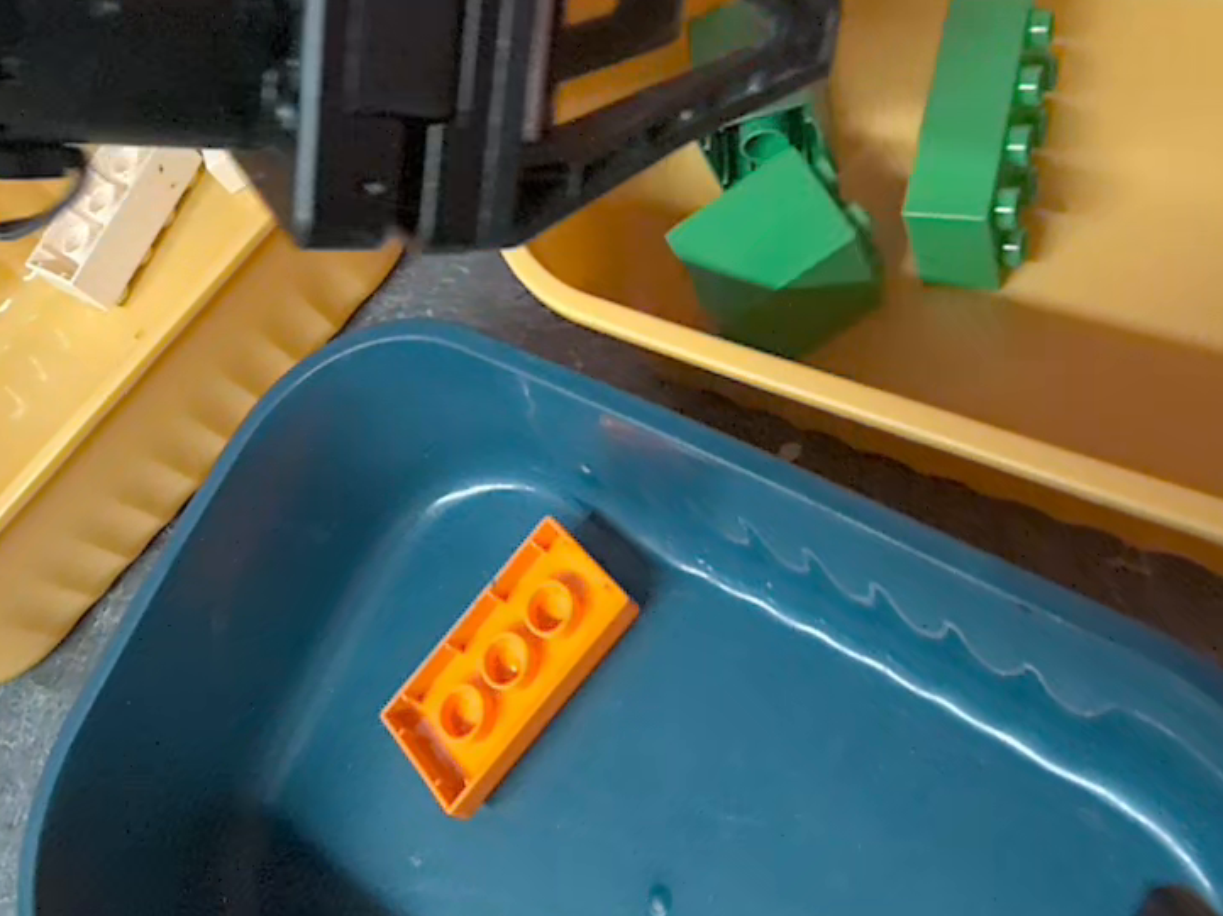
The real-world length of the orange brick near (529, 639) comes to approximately 6 centimetres.
